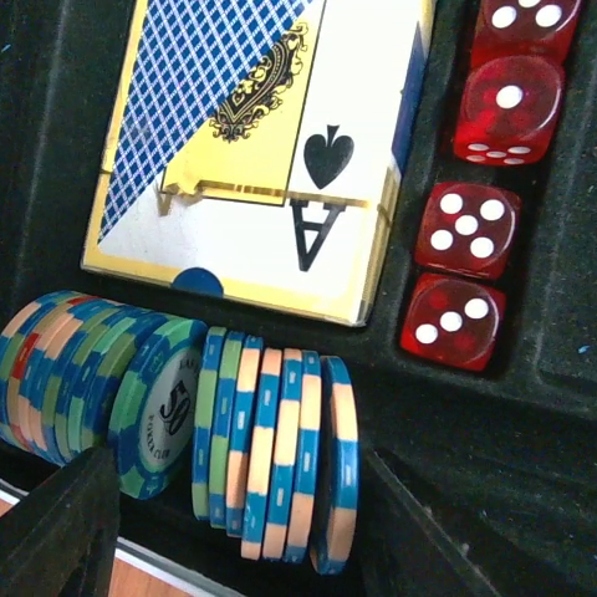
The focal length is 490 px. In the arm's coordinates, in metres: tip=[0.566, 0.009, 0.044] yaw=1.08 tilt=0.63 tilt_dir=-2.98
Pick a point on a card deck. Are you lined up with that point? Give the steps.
Card deck: at (245, 149)
Spot straight below the gripper: (235, 478)
Error right in the picture: about 0.003 m
Error up in the picture: about 0.065 m
Picture right, in the arm's axes = (cos(yaw), sin(yaw)) = (cos(1.08), sin(1.08)) = (0.471, 0.882)
Picture up, in the arm's axes = (-sin(yaw), cos(yaw)) = (-0.882, 0.471)
Move = error right * picture right + error up * picture up = 0.003 * (0.471, 0.882) + 0.065 * (-0.882, 0.471) = (-0.056, 0.033) m
New position = tip + move = (0.566, 0.009) + (-0.056, 0.033) = (0.510, 0.042) m
Length of the move = sqrt((-0.056)^2 + 0.033^2) = 0.065 m
Lined up (within 0.02 m)? 0.065 >= 0.02, so no
